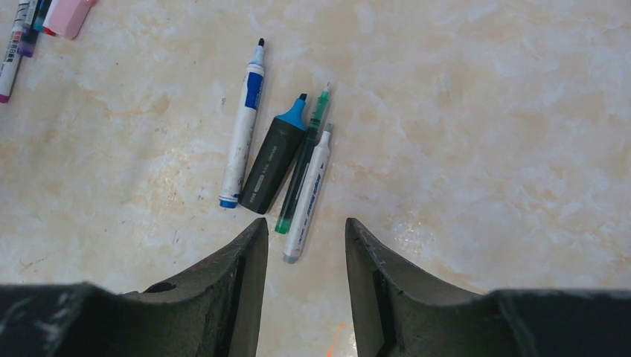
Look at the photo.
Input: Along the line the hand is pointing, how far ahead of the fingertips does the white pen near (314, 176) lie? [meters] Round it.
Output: approx. 0.08 m
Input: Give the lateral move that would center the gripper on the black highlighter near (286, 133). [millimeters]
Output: left: 18 mm
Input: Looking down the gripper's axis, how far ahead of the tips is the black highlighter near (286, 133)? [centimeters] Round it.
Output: approx. 11 cm
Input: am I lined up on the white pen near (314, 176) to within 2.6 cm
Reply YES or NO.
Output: NO
